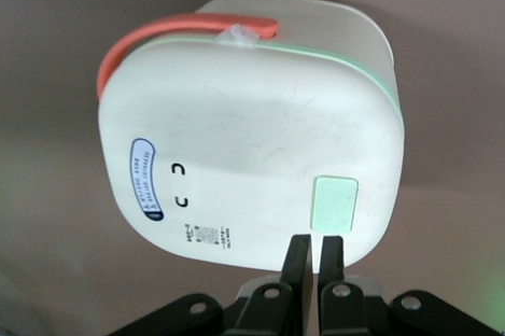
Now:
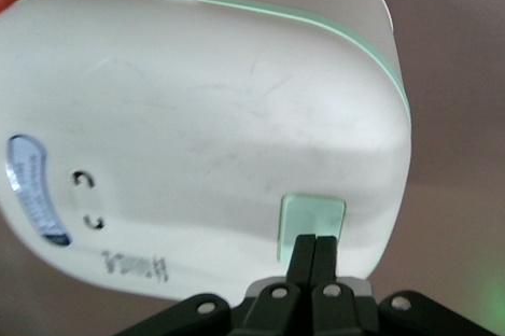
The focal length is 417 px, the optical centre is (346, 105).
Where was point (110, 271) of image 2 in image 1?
[189, 240]
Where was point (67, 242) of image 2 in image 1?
[160, 218]
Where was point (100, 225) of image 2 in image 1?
[185, 204]
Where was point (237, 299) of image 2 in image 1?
[280, 261]
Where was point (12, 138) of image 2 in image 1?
[135, 140]
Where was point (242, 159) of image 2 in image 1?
[287, 151]
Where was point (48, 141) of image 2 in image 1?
[158, 142]
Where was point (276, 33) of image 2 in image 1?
[309, 67]
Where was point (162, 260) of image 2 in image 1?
[227, 229]
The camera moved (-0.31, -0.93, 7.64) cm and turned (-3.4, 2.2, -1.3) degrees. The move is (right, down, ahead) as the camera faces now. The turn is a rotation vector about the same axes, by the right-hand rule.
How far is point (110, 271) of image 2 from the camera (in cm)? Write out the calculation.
Match in image 1: (189, 240)
Lens distortion: small
Corrected for the turn = (189, 240) rotated by (3.4, -2.2, 1.3) degrees = (171, 211)
Parallax in x = 171 - 110 = 61 px
Pixels from centre = 171 - 346 = -175 px
Depth = (focal length × move right - pixels from centre × move ahead) / parallax = (417 × (-0.31) - (-175) × 7.64) / 61 = (-129.27 - (-1337)) / 61 = 1207.73 / 61 = 19.8 cm
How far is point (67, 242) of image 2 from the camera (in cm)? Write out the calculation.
Match in image 1: (160, 218)
Lens distortion: small
Corrected for the turn = (160, 218) rotated by (3.4, -2.2, 1.3) degrees = (141, 189)
Parallax in x = 141 - 67 = 74 px
Pixels from centre = 141 - 346 = -205 px
Depth = (focal length × move right - pixels from centre × move ahead) / parallax = (417 × (-0.31) - (-205) × 7.64) / 74 = (-129.27 - (-1566.2)) / 74 = 1436.93 / 74 = 19.4 cm
